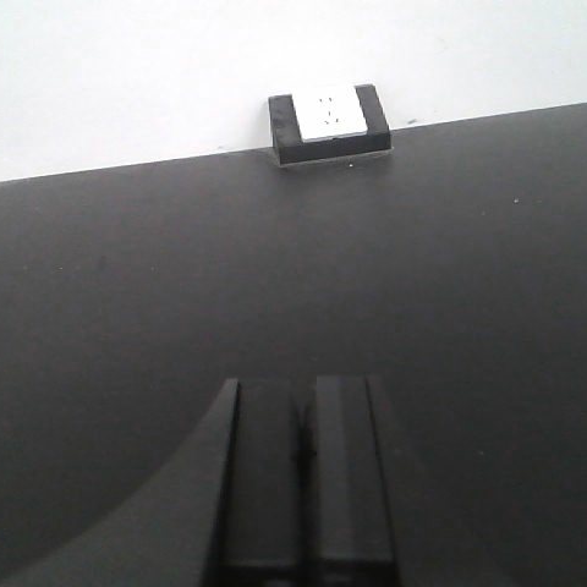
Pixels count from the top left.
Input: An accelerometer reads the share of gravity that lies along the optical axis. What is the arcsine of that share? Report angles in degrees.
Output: 31°.
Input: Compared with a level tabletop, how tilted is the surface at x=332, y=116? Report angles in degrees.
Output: 31°.
